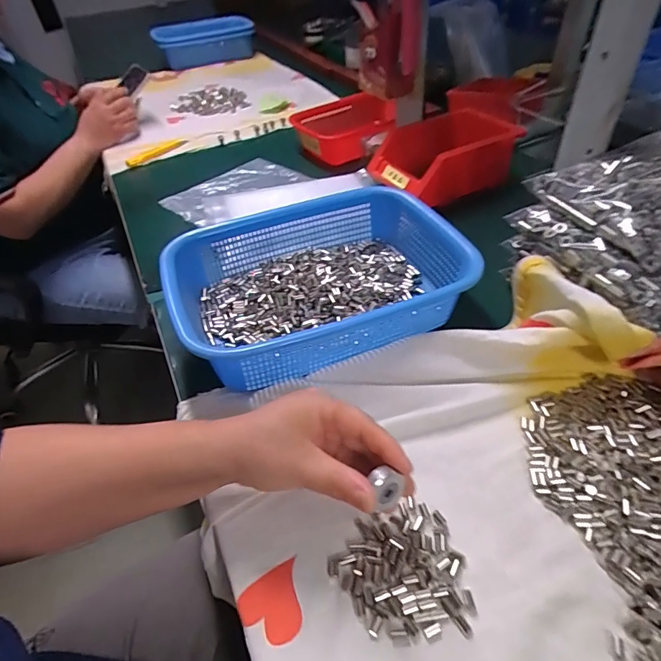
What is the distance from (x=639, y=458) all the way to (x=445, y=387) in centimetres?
14.9

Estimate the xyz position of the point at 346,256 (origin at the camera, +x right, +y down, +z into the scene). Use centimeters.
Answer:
(1.9, -8.9, 51.4)

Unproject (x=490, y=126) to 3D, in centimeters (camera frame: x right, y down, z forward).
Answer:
(23.8, -30.5, 64.3)

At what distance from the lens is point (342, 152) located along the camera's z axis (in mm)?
749

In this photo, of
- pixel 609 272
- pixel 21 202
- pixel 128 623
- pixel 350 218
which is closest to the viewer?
pixel 609 272

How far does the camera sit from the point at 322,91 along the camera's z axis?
113.1 cm

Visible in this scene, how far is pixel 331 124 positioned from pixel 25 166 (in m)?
0.556

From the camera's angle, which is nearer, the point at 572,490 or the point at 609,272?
the point at 572,490

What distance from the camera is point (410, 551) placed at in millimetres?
295

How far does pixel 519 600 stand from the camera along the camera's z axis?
10.74 inches

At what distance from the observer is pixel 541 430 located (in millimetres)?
355

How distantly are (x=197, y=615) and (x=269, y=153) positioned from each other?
0.762 meters

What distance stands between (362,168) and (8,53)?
0.713 m

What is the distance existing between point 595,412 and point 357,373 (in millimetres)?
201

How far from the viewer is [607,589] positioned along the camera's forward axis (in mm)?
276

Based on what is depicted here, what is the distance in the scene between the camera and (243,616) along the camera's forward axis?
10.83 inches

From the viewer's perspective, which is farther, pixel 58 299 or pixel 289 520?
pixel 58 299

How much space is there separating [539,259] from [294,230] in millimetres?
265

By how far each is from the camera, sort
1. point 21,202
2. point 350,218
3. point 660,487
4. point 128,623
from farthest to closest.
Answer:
1. point 21,202
2. point 350,218
3. point 128,623
4. point 660,487

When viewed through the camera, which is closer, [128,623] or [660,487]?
[660,487]

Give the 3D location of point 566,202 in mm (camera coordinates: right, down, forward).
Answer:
(211, -115, 386)

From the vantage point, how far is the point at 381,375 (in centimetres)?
38.4

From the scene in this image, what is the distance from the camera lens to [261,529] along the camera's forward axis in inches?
12.36
